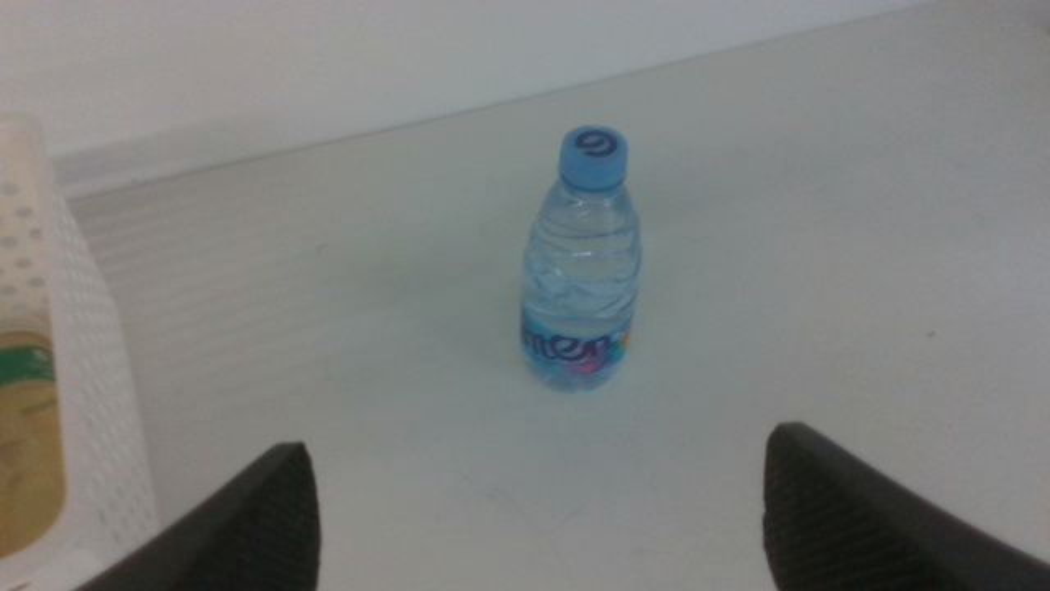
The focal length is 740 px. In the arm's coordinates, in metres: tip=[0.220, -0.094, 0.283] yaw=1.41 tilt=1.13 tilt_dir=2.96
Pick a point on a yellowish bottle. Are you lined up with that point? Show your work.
Yellowish bottle: at (28, 434)
Going straight down, the gripper lands: below the picture
Offset right in the picture ≈ -0.248 m
Offset up in the picture ≈ 0.153 m
Picture right, in the arm's axes = (cos(yaw), sin(yaw)) = (cos(1.41), sin(1.41)) = (0.160, 0.987)
Picture up, in the arm's axes = (-sin(yaw), cos(yaw)) = (-0.987, 0.160)
Move = offset right × picture right + offset up × picture up = -0.248 × (0.160, 0.987) + 0.153 × (-0.987, 0.160) = (-0.191, -0.220) m
Target = tip + move = (0.220, -0.094) + (-0.191, -0.220) = (0.029, -0.314) m
Length of the move = √((-0.191)² + (-0.220)²) = 0.291 m
Lined up (within 0.02 m)? 0.291 ≥ 0.02, so no
